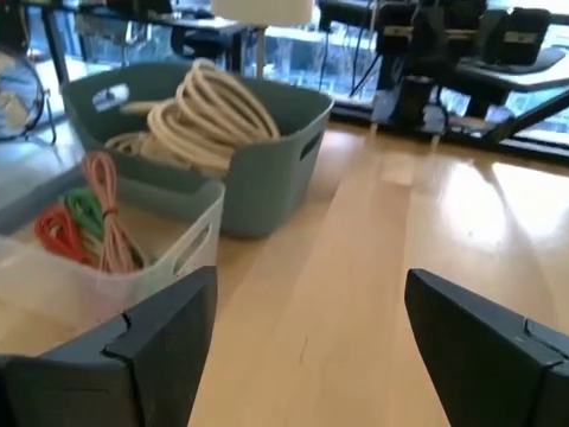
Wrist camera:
Pixel 85,131 appears at a camera distance of 40.0 centimetres.
When pixel 192,215 and pixel 17,329 are compared by camera distance, the farther is pixel 192,215.
Comparing pixel 341,153 with pixel 268,94, the nearer to the camera is pixel 268,94.
The range from the camera to pixel 492,167 is 62.8 centimetres.
The distance between the lens and pixel 6,348 is 27.1 centimetres.
Pixel 85,131 lies at a distance from pixel 192,215 of about 14.7 centimetres.
